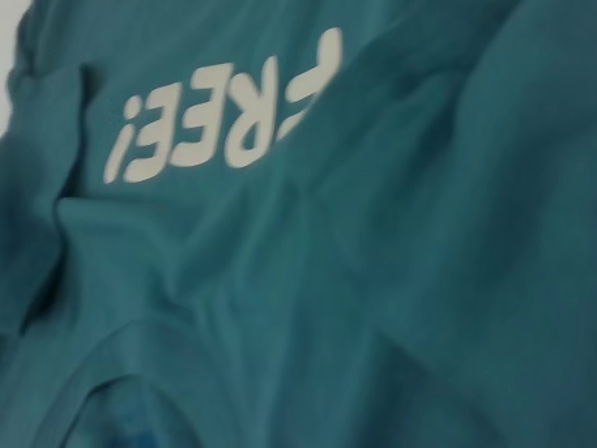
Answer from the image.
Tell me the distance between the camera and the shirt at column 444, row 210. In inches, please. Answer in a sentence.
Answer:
It's roughly 10.1 inches from the lens.
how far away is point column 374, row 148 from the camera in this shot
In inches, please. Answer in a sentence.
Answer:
It's about 11.0 inches away.
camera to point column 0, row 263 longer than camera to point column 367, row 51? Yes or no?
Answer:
yes
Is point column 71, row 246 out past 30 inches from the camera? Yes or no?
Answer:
no
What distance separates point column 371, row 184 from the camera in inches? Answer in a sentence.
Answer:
I'd estimate 10.9 inches.
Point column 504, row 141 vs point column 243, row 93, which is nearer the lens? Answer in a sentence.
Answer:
The closer one is point column 504, row 141.
